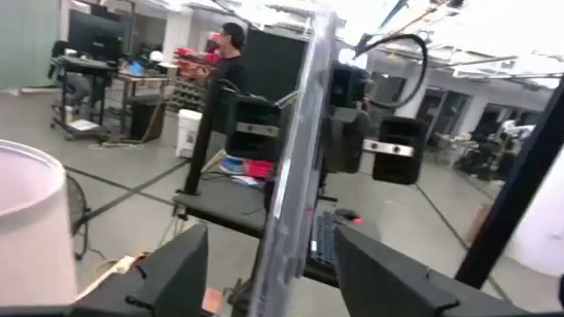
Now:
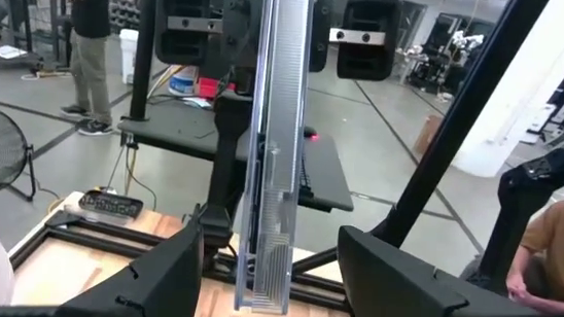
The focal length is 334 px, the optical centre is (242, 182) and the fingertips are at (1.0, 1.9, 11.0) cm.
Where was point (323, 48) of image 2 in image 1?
[357, 155]
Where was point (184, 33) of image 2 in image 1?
[248, 135]
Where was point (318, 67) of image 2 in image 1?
[353, 169]
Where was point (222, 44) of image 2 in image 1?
[276, 146]
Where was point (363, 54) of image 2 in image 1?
[394, 162]
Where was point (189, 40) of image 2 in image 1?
[252, 140]
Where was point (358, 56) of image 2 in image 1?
[389, 163]
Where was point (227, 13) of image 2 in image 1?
[282, 125]
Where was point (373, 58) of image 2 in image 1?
[402, 166]
